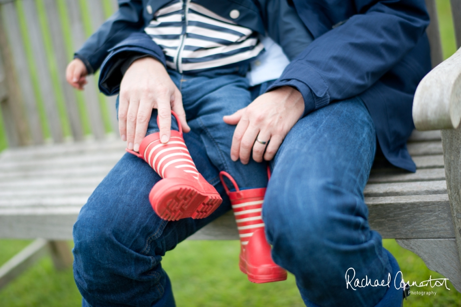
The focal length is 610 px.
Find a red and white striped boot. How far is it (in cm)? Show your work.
Position in the image: (253, 234)
Edges: (224, 171), (266, 282)
Apparent size = √((266 − 224)² + (282 − 171)²) = 119 px
Actual size ≈ 20.0 cm
Distance = focal length × actual size / apparent size = 610 × 20.0 / 119 = 102.5 cm
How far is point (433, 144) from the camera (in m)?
1.266
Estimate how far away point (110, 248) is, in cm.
98.6
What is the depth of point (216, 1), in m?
1.156
